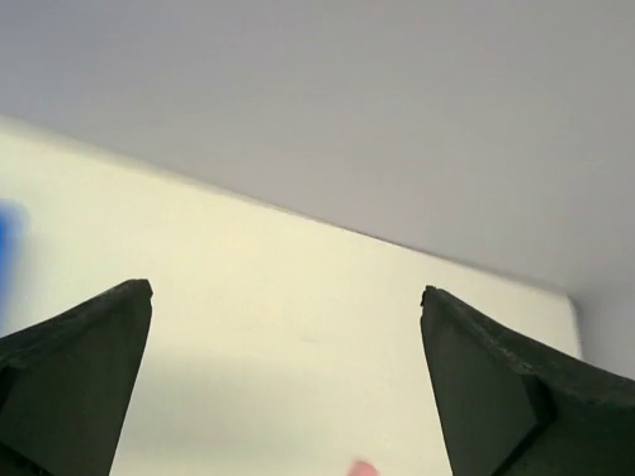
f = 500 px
How far into the scene is the point at 150,408, counting from the camera in millimeters? Just the number.
430
What's the depth of the point at 458,348 in this frame in millimeters? Just the number.
114
Which one is closer to the lens, the point at 559,236 or the point at 103,66, in this image?
point at 103,66
Which of the point at 18,390 and the point at 4,48 is the camera farther from?
point at 4,48
depth of the point at 243,461
I need it in millimeters. Just the number.
463
